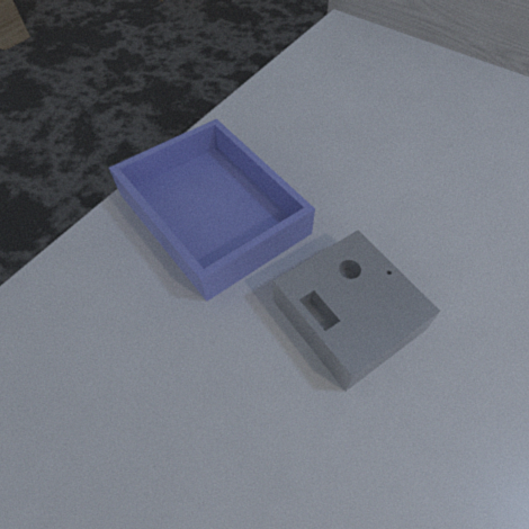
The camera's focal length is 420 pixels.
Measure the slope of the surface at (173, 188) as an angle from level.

0°

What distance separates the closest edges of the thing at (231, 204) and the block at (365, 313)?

3.9cm

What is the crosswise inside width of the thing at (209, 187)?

12.0cm

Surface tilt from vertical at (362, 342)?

90°

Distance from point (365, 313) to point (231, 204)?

20.0cm

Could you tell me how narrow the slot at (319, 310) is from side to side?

1.7cm

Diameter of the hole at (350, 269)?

2.1cm

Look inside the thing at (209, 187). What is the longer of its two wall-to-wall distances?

16.0cm

